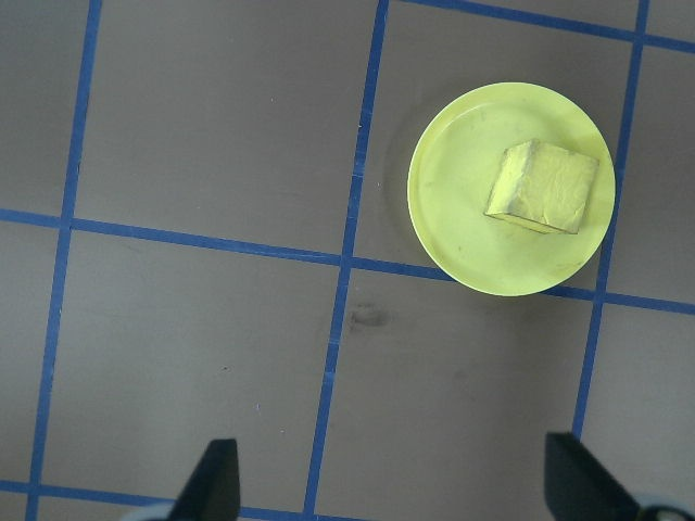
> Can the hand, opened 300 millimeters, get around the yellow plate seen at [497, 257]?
Yes.
